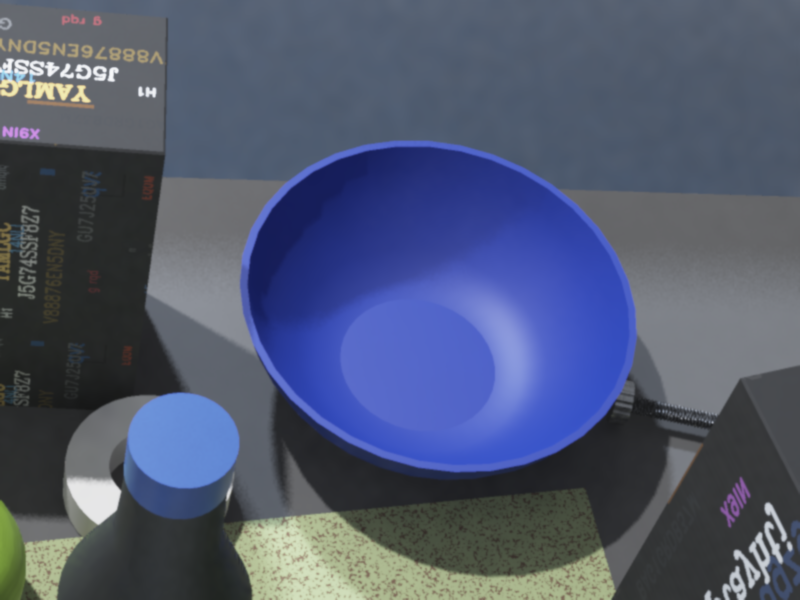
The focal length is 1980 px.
- the bowl located at column 437, row 309, width
Give it in inches. Tell me briefly.
- About 6.4 inches across.
- The bowl located at column 437, row 309 is how far from the camera in inches? Tell me briefly.
- 33.9 inches from the camera.
- How far does the bolt located at column 655, row 410 sit from the bowl located at column 437, row 309 in inches? Tell me briefly.
- Straight line: 4.1 inches.
- Please report the distance between the lens and the bolt located at column 655, row 410. Give it in inches. Answer in a sentence.
- It's about 33.1 inches away.
